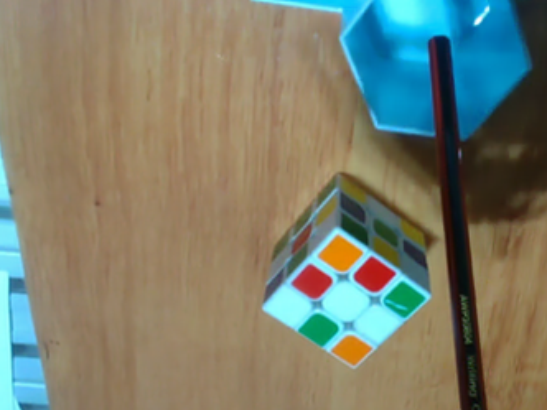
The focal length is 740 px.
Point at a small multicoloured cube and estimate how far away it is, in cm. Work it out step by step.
Pixel: (346, 290)
Edges: (305, 336), (393, 215)
Apparent size = sqrt((393 - 305)**2 + (336 - 215)**2) = 150 px
Real size ~ 7.2 cm
Depth = focal length * real size / apparent size = 740 * 7.2 / 150 = 35.5 cm
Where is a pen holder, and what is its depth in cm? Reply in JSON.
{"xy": [394, 17], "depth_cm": 31.3}
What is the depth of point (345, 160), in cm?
35.3
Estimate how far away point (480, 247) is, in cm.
37.8
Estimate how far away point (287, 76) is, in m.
0.331
